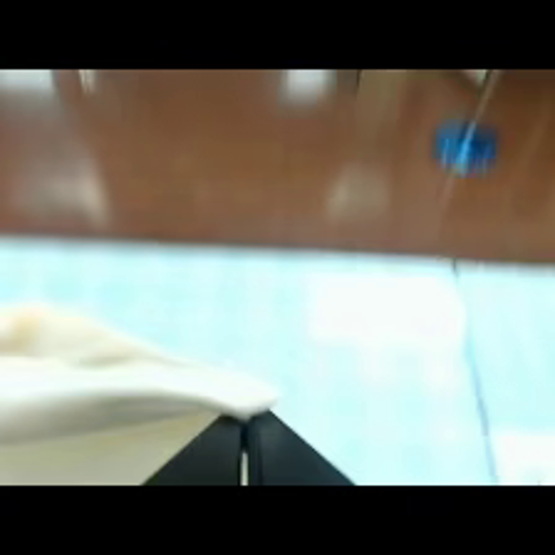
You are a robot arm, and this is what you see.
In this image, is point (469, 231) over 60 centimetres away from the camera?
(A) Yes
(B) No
A
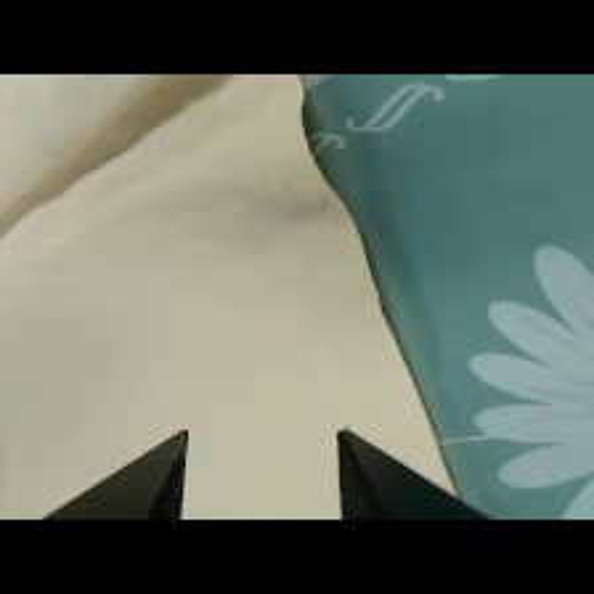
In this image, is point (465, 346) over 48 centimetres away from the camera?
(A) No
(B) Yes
A
